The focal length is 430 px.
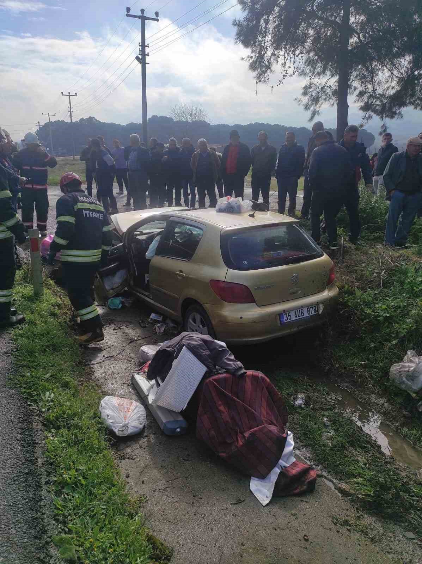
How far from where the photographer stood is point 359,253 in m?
6.49

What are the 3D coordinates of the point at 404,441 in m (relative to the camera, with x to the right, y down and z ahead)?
(1.53, 1.26, 3.43)

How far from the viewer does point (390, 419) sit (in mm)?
3707

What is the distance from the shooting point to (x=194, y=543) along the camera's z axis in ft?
8.06

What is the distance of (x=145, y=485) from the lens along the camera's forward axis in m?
2.91

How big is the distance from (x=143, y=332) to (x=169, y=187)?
7815mm

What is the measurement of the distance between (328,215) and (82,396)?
484 centimetres

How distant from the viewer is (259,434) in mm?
2910

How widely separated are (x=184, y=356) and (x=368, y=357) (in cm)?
217

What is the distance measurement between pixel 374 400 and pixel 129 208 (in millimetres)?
11119

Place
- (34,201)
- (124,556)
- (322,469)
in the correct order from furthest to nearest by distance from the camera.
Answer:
(34,201)
(322,469)
(124,556)

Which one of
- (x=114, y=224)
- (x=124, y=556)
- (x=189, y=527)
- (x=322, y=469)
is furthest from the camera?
(x=114, y=224)

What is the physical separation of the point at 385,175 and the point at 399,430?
15.4 ft

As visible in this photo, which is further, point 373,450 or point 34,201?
point 34,201

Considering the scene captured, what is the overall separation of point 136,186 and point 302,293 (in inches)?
349

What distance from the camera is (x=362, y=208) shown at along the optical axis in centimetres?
842

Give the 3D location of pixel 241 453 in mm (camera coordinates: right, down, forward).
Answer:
(206, 1153, 2912)

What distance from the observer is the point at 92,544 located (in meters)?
2.20

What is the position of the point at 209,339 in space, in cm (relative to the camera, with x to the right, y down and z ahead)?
(-1, 47, 348)

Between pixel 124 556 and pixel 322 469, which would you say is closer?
pixel 124 556

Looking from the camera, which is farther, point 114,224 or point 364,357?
point 114,224

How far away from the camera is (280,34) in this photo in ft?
45.3

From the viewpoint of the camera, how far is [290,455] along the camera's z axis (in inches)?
119
